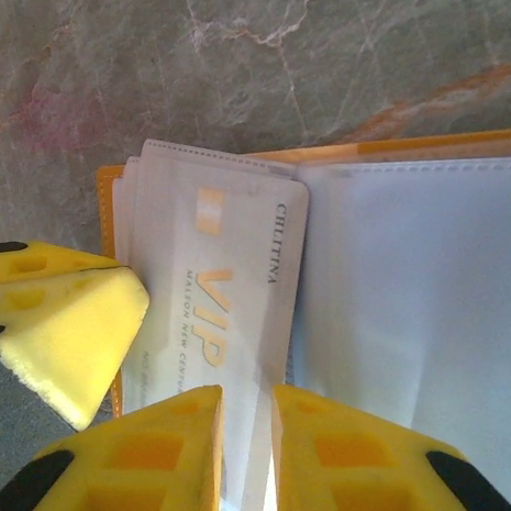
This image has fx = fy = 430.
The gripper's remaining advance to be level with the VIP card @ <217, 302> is 0.021 metres.
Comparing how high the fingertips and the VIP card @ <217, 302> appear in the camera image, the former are lower.
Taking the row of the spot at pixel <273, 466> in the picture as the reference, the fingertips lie above it.
